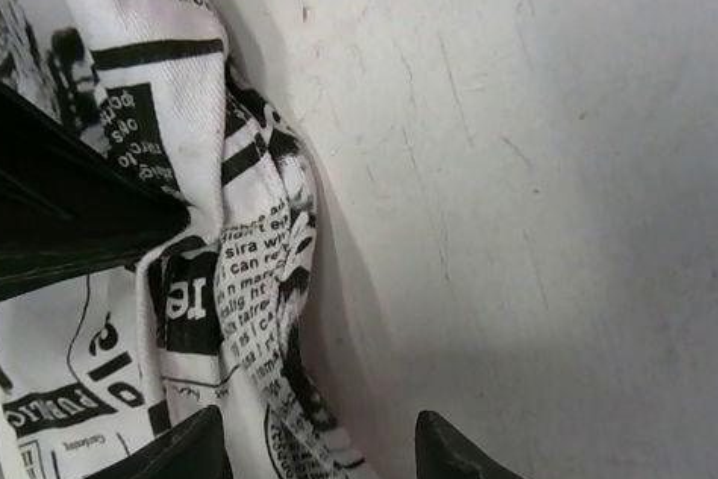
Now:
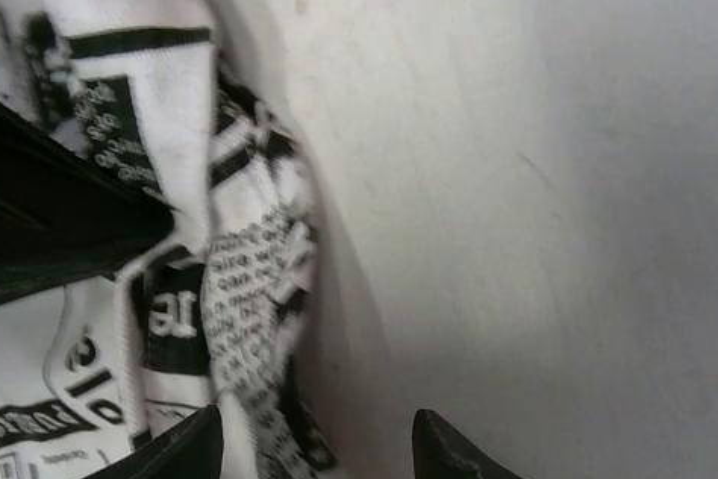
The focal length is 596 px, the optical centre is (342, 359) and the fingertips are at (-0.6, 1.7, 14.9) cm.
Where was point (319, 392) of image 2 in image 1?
[322, 361]
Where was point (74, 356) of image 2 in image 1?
[97, 341]
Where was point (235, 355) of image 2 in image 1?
[245, 331]
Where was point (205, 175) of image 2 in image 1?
[218, 171]
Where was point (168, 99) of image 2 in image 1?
[186, 103]
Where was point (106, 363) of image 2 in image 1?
[126, 346]
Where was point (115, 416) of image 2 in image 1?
[134, 398]
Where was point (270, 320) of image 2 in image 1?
[277, 298]
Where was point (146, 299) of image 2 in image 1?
[163, 286]
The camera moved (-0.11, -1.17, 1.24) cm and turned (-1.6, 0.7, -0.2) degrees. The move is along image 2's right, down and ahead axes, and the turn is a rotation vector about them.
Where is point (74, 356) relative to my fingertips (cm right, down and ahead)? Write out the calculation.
Same point in image 1: (97, 341)
Lens distortion: small
Corrected for the turn = (97, 341) rotated by (1.6, -0.7, 0.2) degrees = (88, 323)
Parallax in y = 323 − 356 = -33 px
Pixels from centre = 323 − 359 = -36 px
Depth = (focal length × move down − pixels from centre × move ahead) / parallax = (596 × (-1.17) − (-36) × 1.24) / (-33) = (-697.32 − (-44.64)) / (-33) = -652.68 / (-33) = 19.8 cm
Right of the camera = (x − centre x) × depth / focal length = (74 − 342) × 19.8 / 596 = -8.9 cm
Down from the camera = (y − centre y) × depth / focal length = (356 − 359) × 19.8 / 596 = -0.1 cm
From the fingertips = (right, down, depth) − fingertips = (-8.9, -0.1, 19.8) − (-0.6, 1.7, 14.9) = (-8.3, -1.8, 4.9) cm
Between the fingers? no
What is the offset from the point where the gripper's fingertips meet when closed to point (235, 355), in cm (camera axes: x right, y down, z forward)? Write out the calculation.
Same point in image 1: (245, 331)
Lens distortion: small
Corrected for the turn = (245, 331) rotated by (1.6, -0.7, 0.2) degrees = (237, 314)
Parallax in y = 314 − 355 = -41 px
Pixels from centre = 314 − 359 = -45 px
Depth = (focal length × move down − pixels from centre × move ahead) / parallax = (596 × (-1.17) − (-45) × 1.24) / (-41) = (-697.32 − (-55.8)) / (-41) = -641.52 / (-41) = 15.6 cm
Right of the camera = (x − centre x) × depth / focal length = (235 − 342) × 15.6 / 596 = -2.8 cm
Down from the camera = (y − centre y) × depth / focal length = (355 − 359) × 15.6 / 596 = -0.1 cm
From the fingertips = (right, down, depth) − fingertips = (-2.8, -0.1, 15.6) − (-0.6, 1.7, 14.9) = (-2.2, -1.8, 0.7) cm
Between the fingers? no
